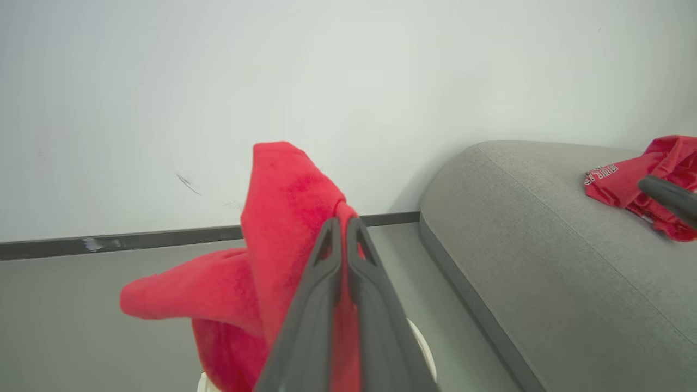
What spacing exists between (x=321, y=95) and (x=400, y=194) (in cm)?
36.5

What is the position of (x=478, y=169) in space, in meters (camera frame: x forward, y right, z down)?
(0.540, 0.270, -0.038)

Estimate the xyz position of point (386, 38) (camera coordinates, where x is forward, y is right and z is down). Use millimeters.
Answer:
(418, 63, -239)

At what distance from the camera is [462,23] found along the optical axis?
0.44 metres

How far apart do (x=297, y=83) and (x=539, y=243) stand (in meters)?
0.47

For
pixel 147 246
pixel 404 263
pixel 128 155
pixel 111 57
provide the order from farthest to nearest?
pixel 404 263
pixel 147 246
pixel 128 155
pixel 111 57

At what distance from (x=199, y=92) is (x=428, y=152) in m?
0.48

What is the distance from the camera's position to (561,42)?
0.53 m

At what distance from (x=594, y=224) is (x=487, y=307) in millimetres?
240

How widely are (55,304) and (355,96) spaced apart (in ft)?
1.99

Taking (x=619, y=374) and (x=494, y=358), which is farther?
(x=494, y=358)

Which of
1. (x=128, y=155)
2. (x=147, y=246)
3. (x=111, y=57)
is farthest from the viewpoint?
(x=147, y=246)

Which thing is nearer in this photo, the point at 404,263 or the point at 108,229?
the point at 108,229

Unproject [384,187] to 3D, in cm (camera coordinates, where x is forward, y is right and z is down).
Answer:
(67.2, 9.5, -0.2)

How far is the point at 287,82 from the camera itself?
1.367ft

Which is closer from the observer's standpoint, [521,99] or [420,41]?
[420,41]

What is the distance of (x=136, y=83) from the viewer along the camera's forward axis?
1.152 ft

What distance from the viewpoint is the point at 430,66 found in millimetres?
477

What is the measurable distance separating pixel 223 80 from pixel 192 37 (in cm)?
6.5

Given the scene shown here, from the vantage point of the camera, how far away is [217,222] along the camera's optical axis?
0.57m

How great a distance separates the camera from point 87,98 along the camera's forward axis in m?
0.34

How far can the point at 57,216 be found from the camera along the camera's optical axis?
0.44 meters

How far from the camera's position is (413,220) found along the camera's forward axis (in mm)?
799
